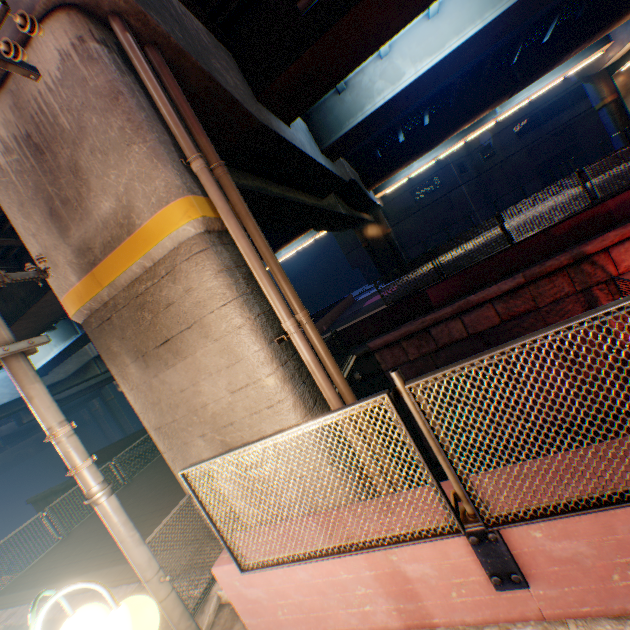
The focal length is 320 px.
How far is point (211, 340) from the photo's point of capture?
15.3 feet

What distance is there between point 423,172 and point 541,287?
3433 cm

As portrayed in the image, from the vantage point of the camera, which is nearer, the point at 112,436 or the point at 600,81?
the point at 600,81

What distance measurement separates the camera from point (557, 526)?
2.26 metres

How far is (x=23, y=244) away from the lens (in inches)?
407

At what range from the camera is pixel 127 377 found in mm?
5361

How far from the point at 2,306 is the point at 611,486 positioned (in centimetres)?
1753

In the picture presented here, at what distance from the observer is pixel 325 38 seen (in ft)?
23.2

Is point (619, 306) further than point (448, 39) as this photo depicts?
No

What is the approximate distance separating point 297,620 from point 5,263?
14112mm

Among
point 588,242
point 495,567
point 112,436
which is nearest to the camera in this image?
point 495,567

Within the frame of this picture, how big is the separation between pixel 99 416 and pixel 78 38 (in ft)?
301

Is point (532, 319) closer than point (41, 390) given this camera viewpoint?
No

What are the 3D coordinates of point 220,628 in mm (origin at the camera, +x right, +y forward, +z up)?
(-1182, 3968, -3919)

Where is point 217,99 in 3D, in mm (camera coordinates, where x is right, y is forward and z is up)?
(-1880, 6186, 4148)

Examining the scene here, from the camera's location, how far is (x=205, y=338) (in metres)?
4.68

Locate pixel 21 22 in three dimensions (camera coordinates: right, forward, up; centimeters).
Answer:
(-233, 254, 232)

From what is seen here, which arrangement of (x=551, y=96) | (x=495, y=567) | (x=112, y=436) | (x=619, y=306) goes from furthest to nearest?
(x=112, y=436) > (x=551, y=96) > (x=495, y=567) > (x=619, y=306)

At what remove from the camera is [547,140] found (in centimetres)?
3638

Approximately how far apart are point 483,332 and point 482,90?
16781 millimetres

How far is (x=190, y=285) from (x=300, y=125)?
9.48 m

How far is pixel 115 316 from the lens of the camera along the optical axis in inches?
201

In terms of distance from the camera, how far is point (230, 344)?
4.57 metres
